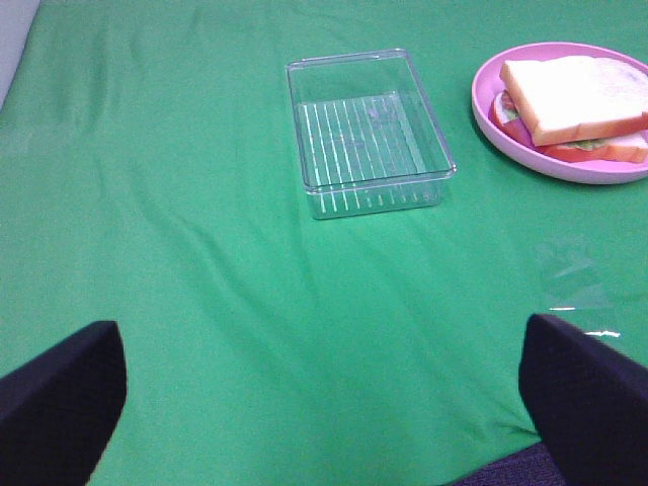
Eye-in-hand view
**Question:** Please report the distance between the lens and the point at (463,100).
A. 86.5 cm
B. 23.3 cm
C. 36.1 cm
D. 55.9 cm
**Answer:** D

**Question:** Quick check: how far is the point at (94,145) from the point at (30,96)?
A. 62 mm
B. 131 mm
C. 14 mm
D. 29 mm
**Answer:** B

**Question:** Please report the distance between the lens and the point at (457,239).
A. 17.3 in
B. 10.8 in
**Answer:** A

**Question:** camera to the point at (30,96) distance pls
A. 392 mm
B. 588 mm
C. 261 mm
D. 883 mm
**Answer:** B

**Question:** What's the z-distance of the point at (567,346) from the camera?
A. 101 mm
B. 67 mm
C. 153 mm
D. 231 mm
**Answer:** A

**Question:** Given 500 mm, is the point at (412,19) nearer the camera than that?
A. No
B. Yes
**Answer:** A

